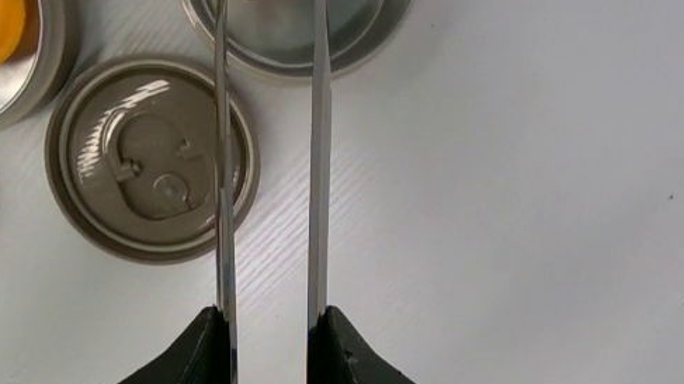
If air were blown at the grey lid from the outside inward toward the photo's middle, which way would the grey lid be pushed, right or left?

Right

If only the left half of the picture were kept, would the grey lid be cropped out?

No

